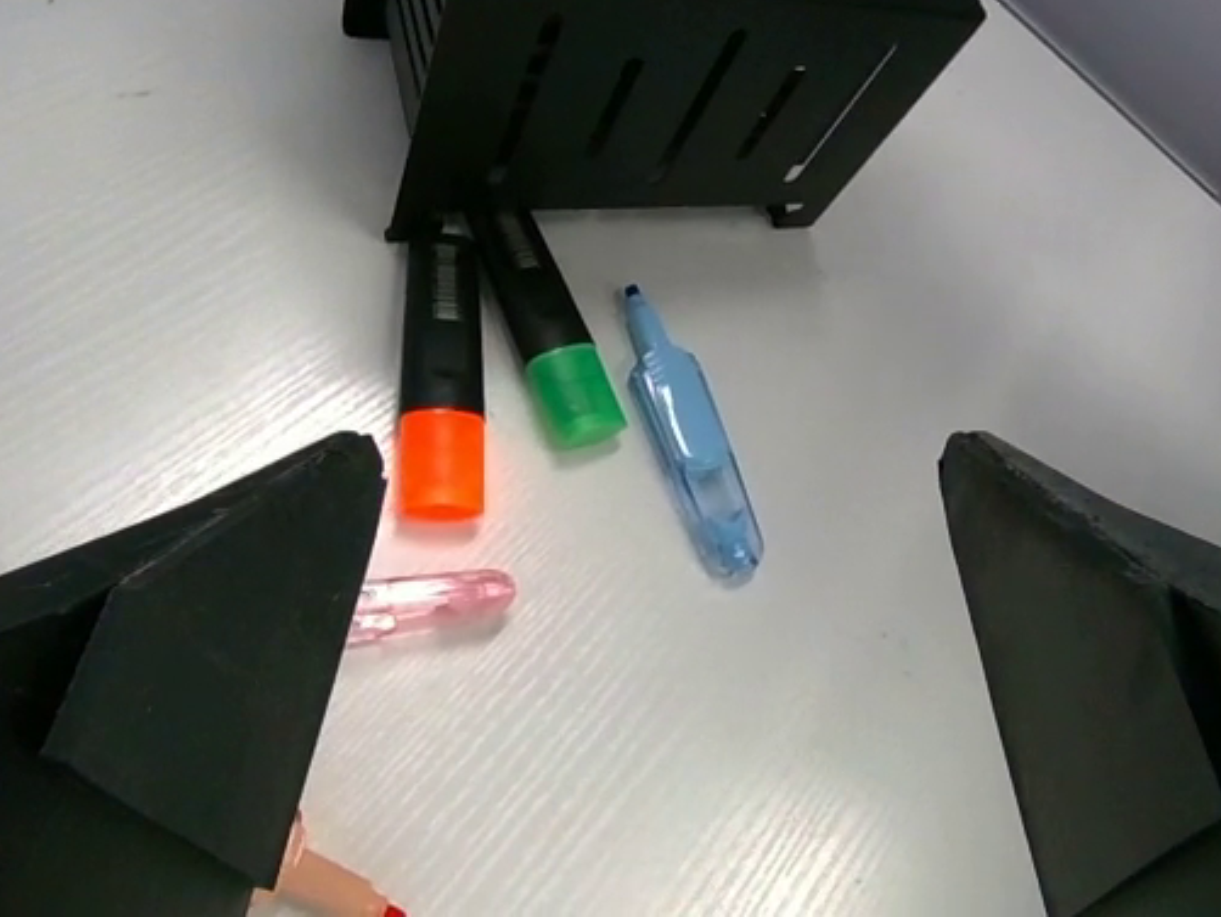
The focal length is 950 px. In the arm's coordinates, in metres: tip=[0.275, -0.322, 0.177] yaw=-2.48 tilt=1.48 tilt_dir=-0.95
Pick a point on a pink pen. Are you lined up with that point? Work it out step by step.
Pink pen: pixel (436, 599)
Where the gripper would land if lowered vertically: (460, 696)
Gap right in the picture: about -0.013 m
Gap up in the picture: about 0.026 m
Picture right, in the arm's axes = (cos(yaw), sin(yaw)) = (cos(-2.48), sin(-2.48)) = (-0.789, -0.614)
Picture up, in the arm's axes = (-sin(yaw), cos(yaw)) = (0.614, -0.789)
Move = gap right * picture right + gap up * picture up = -0.013 * (-0.789, -0.614) + 0.026 * (0.614, -0.789) = (0.026, -0.013) m
Goal = tip + move = (0.275, -0.322) + (0.026, -0.013) = (0.301, -0.335) m
Length of the move = sqrt(0.026^2 + (-0.013)^2) = 0.029 m
Lined up (within 0.02 m)? 0.029 >= 0.02, so no
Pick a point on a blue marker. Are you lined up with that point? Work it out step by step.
Blue marker: pixel (670, 387)
Where the gripper would land if lowered vertically: (460, 696)
Gap right in the picture: about 0.059 m
Gap up in the picture: about 0.112 m
Picture right, in the arm's axes = (cos(yaw), sin(yaw)) = (cos(-2.48), sin(-2.48)) = (-0.789, -0.614)
Picture up, in the arm's axes = (-sin(yaw), cos(yaw)) = (0.614, -0.789)
Move = gap right * picture right + gap up * picture up = 0.059 * (-0.789, -0.614) + 0.112 * (0.614, -0.789) = (0.022, -0.125) m
Goal = tip + move = (0.275, -0.322) + (0.022, -0.125) = (0.297, -0.447) m
Length of the move = sqrt(0.022^2 + (-0.125)^2) = 0.127 m
Lined up (within 0.02 m)? 0.127 >= 0.02, so no
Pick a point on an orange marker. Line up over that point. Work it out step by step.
Orange marker: pixel (436, 431)
Where the gripper would land if lowered vertically: (460, 696)
Gap right in the picture: about -0.021 m
Gap up in the picture: about 0.074 m
Picture right, in the arm's axes = (cos(yaw), sin(yaw)) = (cos(-2.48), sin(-2.48)) = (-0.789, -0.614)
Picture up, in the arm's axes = (-sin(yaw), cos(yaw)) = (0.614, -0.789)
Move = gap right * picture right + gap up * picture up = -0.021 * (-0.789, -0.614) + 0.074 * (0.614, -0.789) = (0.062, -0.045) m
Goal = tip + move = (0.275, -0.322) + (0.062, -0.045) = (0.337, -0.367) m
Length of the move = sqrt(0.062^2 + (-0.045)^2) = 0.077 m
Already lined up (within 0.02 m)? 0.077 >= 0.02, so no
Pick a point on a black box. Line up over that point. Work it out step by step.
Black box: pixel (723, 59)
Where the gripper would land if lowered vertically: (460, 696)
Gap right in the picture: about 0.041 m
Gap up in the picture: about 0.178 m
Picture right, in the arm's axes = (cos(yaw), sin(yaw)) = (cos(-2.48), sin(-2.48)) = (-0.789, -0.614)
Picture up, in the arm's axes = (-sin(yaw), cos(yaw)) = (0.614, -0.789)
Move = gap right * picture right + gap up * picture up = 0.041 * (-0.789, -0.614) + 0.178 * (0.614, -0.789) = (0.077, -0.166) m
Goal = tip + move = (0.275, -0.322) + (0.077, -0.166) = (0.352, -0.488) m
Length of the move = sqrt(0.077^2 + (-0.166)^2) = 0.183 m
Already lined up (within 0.02 m)? 0.183 >= 0.02, so no
